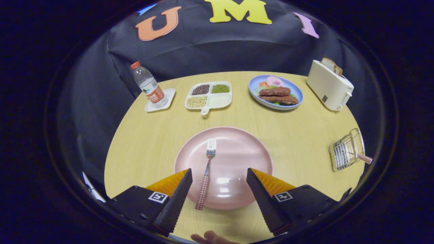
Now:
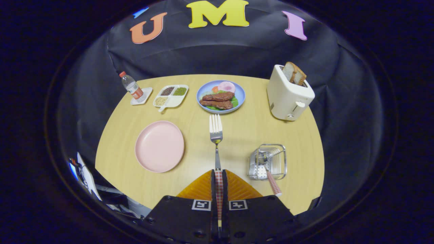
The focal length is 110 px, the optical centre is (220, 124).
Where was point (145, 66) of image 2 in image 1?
[157, 67]
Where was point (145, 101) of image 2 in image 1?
[169, 105]
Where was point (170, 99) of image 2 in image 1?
[211, 99]
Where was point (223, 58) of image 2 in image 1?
[253, 54]
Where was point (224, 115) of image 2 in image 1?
[291, 111]
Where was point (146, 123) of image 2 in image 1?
[181, 134]
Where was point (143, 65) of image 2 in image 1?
[155, 65]
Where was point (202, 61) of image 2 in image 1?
[229, 58]
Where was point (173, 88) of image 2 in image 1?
[207, 86]
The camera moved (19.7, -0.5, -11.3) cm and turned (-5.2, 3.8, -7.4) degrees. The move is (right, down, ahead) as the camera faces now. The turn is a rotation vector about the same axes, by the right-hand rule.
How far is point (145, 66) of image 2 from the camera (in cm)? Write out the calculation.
Match in image 1: (157, 67)
Lens distortion: too large to triangulate
Depth by eye ≈ 58.6 cm
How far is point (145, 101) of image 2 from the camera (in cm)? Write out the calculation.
Match in image 1: (169, 105)
Lens distortion: too large to triangulate
Depth by eye ≈ 46.9 cm
